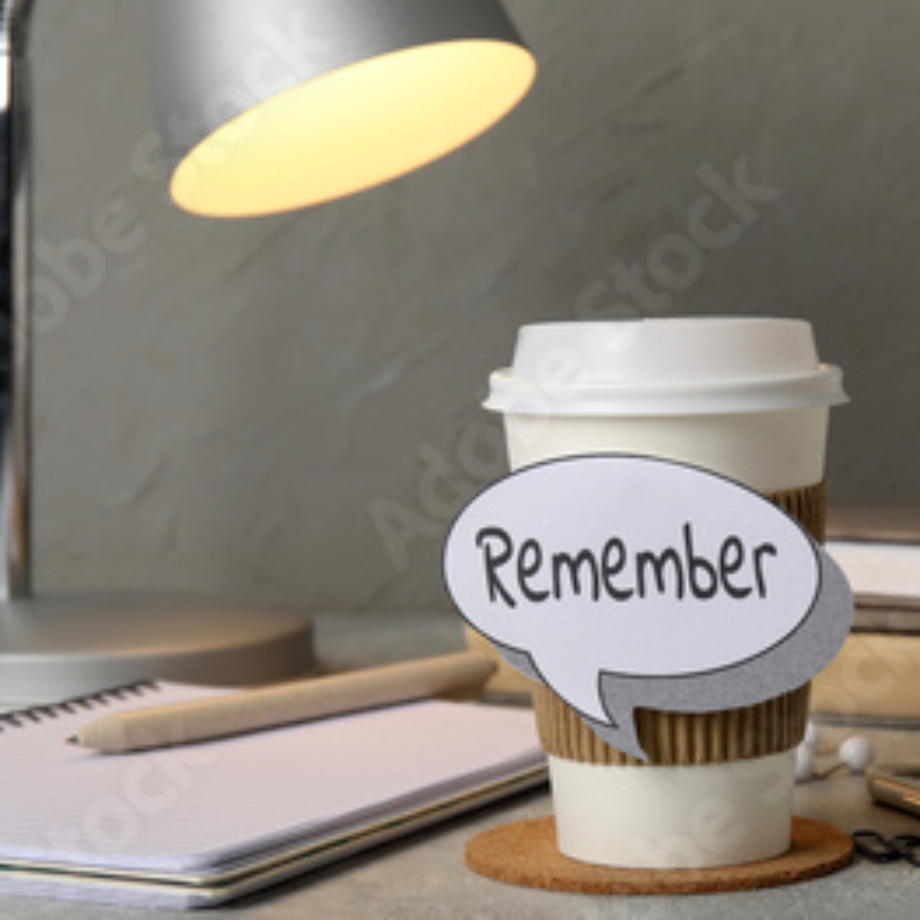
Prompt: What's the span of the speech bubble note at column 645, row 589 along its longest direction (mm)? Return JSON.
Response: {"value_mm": 99}

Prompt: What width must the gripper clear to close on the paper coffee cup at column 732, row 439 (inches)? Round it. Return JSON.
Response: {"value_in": 3}

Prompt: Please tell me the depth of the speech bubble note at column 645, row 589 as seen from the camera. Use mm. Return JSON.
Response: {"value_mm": 744}

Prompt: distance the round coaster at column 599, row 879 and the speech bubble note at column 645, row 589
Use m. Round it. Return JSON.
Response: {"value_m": 0.07}

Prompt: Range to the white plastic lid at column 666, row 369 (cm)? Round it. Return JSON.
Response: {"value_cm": 74}

